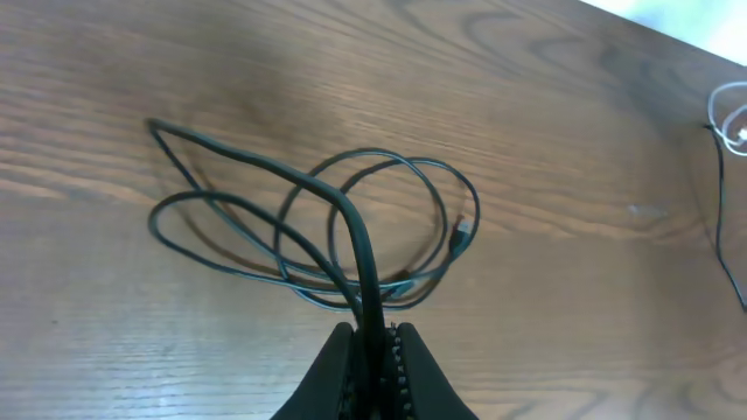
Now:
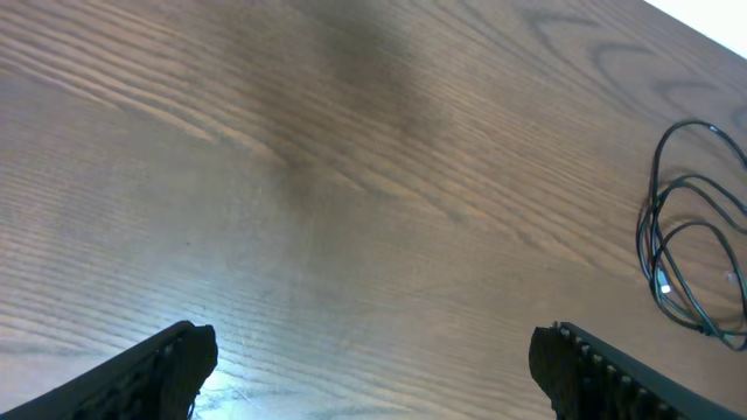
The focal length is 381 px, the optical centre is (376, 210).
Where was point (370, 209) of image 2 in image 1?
[267, 230]
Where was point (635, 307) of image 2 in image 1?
[558, 260]
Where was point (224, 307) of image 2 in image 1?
[119, 381]
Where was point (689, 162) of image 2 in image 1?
[575, 112]
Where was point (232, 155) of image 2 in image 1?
[91, 208]
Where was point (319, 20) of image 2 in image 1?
[163, 40]
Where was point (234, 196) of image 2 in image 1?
[102, 253]
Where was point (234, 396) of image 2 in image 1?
out of view
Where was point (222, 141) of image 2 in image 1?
[74, 195]
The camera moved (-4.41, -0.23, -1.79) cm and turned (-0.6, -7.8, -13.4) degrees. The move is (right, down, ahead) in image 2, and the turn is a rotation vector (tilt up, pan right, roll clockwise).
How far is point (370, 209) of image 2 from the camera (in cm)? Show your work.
In image 1: (267, 230)
Lens distortion: small
With the camera's turn undone = (267, 230) rotated by (0.6, 7.8, 13.4) degrees = (320, 206)
Parallax in x = 320 − 370 = -50 px
Pixels from centre = 320 − 376 = -56 px
Depth = (focal length × move right − pixels from centre × move ahead) / parallax = (381 × (-4.41) − (-56) × (-1.79)) / (-50) = (-1680.21 − 100.24) / (-50) = -1780.45 / (-50) = 35.6 cm
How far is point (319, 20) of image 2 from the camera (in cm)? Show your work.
In image 1: (163, 40)
Lens distortion: small
With the camera's turn undone = (163, 40) rotated by (0.6, 7.8, 13.4) degrees = (267, 8)
Parallax in x = 267 − 319 = -52 px
Pixels from centre = 267 − 376 = -109 px
Depth = (focal length × move right − pixels from centre × move ahead) / parallax = (381 × (-4.41) − (-109) × (-1.79)) / (-52) = (-1680.21 − 195.11) / (-52) = -1875.32 / (-52) = 36.1 cm
